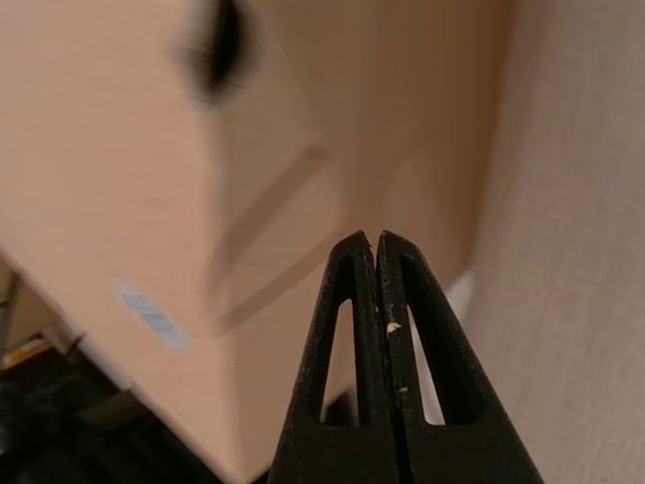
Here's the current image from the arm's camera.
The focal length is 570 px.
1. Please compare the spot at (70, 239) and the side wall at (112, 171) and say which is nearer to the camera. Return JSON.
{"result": "side wall at (112, 171)"}
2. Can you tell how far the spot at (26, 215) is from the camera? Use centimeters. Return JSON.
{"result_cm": 24.7}
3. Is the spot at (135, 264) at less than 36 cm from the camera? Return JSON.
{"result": true}
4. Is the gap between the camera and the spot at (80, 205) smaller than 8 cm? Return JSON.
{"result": false}
